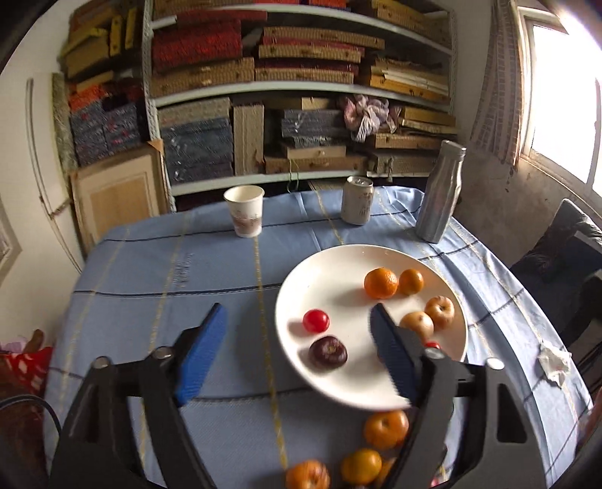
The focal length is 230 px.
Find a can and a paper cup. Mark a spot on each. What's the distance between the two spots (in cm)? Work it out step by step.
Can: pixel (358, 190), depth ~ 43.3 cm
Paper cup: pixel (245, 199), depth ~ 41.6 cm
Offset in the image plane ~ 21.7 cm
Depth offset = 43.3 - 41.6 = 1.7 cm
Straight-line distance = sqrt(offset in the image plane**2 + depth offset**2) = sqrt(21.7**2 + 1.7**2) = 21.8 cm
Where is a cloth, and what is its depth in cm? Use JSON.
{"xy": [149, 282], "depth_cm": 33.6}
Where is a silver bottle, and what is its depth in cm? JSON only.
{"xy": [444, 184], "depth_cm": 36.8}
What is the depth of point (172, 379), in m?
0.061
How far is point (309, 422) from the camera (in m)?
0.189
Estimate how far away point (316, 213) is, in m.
0.516
